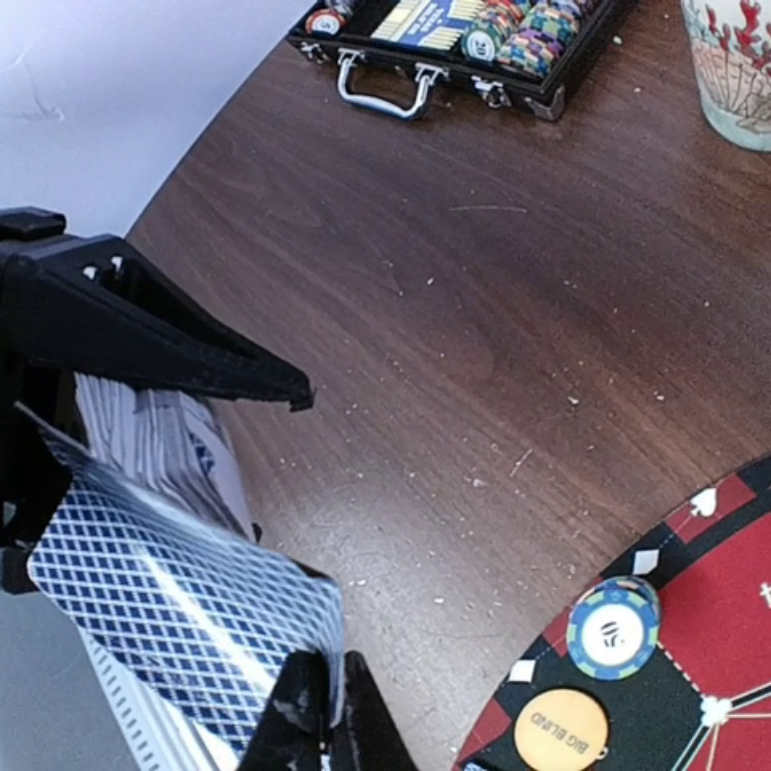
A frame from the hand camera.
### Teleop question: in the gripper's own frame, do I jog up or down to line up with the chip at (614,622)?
Move the gripper down.

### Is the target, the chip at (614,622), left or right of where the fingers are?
Going by the photo, right.

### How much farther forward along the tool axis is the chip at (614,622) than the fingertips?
About 0.070 m, forward only.

